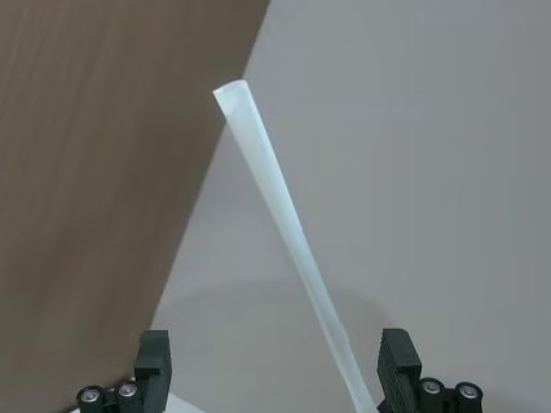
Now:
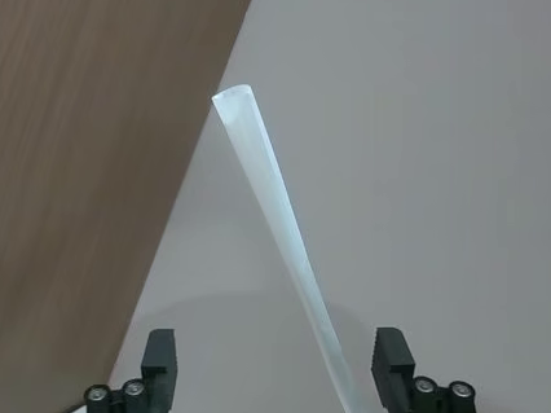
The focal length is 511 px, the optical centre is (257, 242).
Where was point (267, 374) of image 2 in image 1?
[287, 363]
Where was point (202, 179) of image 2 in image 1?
[224, 172]
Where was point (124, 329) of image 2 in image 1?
[149, 318]
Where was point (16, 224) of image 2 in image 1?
[47, 214]
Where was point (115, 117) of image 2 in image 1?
[140, 112]
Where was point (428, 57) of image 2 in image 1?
[447, 49]
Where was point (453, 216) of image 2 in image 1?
[472, 208]
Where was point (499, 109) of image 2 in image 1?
[519, 100]
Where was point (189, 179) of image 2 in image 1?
[211, 172]
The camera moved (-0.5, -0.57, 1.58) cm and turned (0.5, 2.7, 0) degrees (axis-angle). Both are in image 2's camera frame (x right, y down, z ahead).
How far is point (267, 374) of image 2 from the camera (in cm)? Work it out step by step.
Same point in image 1: (287, 363)
Lens distortion: small
Without the rotation = (287, 363) rotated by (-0.5, -2.7, 0) degrees = (263, 368)
Shift in y = 368 - 374 = -6 px, too small to triangulate
Estimated depth ≈ 70.4 cm
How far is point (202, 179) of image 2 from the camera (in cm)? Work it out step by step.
Same point in image 1: (224, 172)
Lens distortion: small
Without the rotation = (224, 172) rotated by (-0.5, -2.7, 0) degrees = (200, 176)
Shift in y = 176 - 179 = -3 px, too small to triangulate
Estimated depth ≈ 69.3 cm
